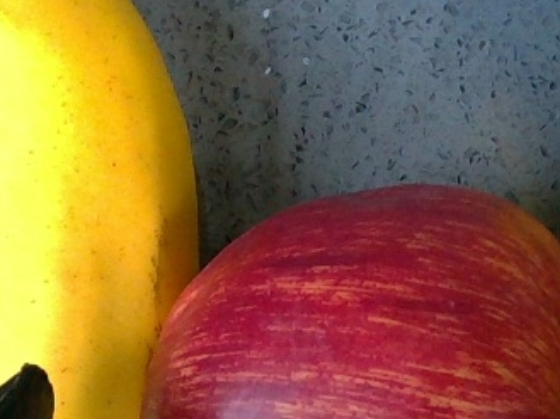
- What planar nudge makes the fingers point straight at the banana @ x=58, y=58? A rough figure will do. Spell it out.
- Five centimetres to the left, then four centimetres up.
- Quick sanity check: is the apple @ x=360, y=396 closer than 0.9 centimetres to the end effector tips? Answer yes or no.
- No.
- tcp to the banana @ x=58, y=58 along the approach axis, how far
A rough figure will do. Spell it out.
- Five centimetres.
